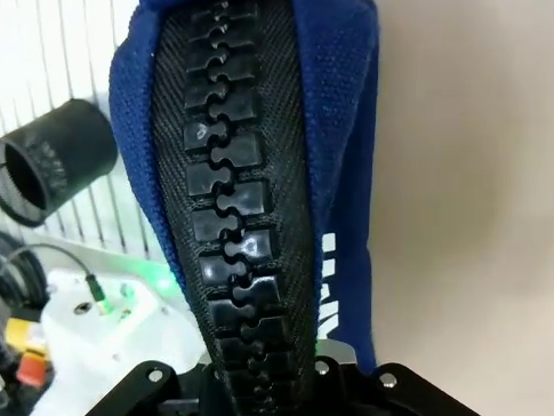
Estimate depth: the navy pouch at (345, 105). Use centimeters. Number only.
6.7

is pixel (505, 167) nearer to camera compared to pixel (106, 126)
Yes

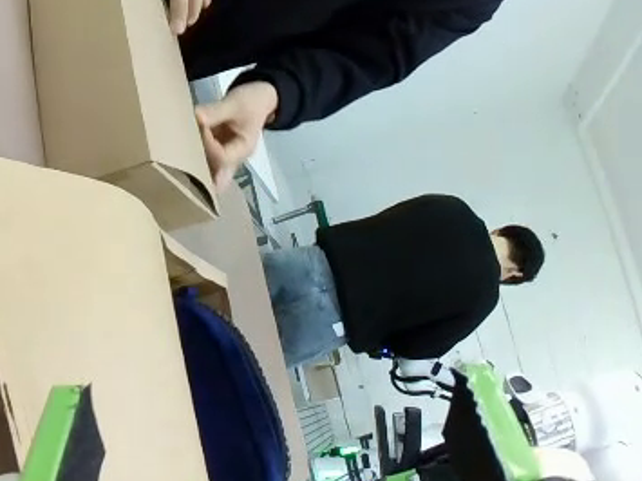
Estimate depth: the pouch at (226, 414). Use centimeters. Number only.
51.5

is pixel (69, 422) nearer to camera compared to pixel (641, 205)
Yes

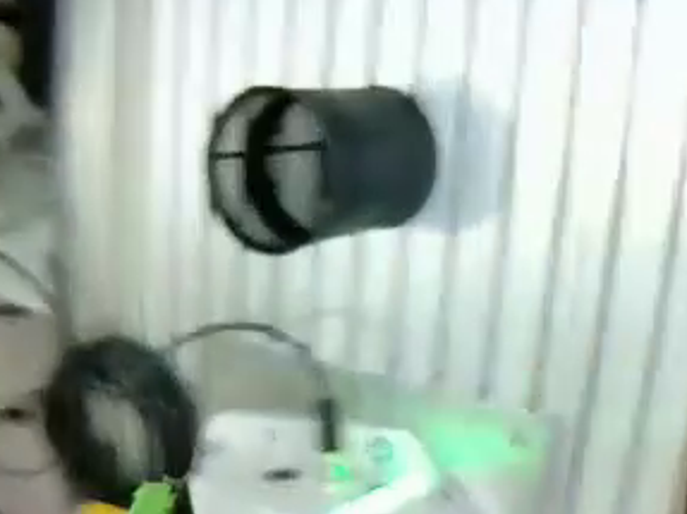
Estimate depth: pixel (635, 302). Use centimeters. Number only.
41.7

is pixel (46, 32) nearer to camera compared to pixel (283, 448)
No

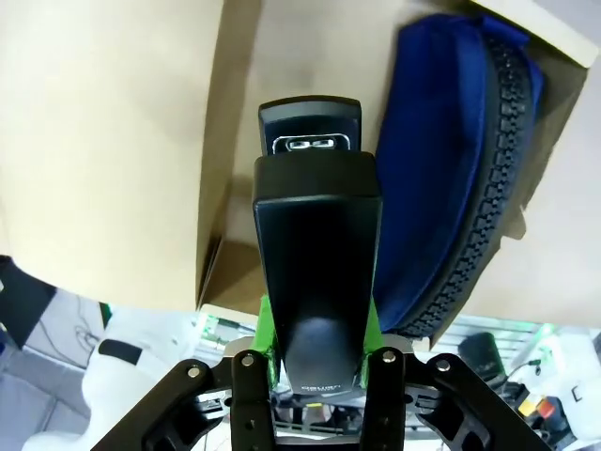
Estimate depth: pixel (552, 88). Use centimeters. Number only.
13.5

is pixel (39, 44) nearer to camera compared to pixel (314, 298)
No

